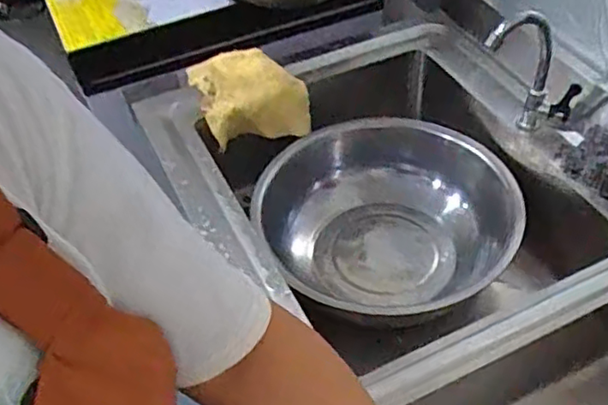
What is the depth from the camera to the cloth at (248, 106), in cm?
99.2
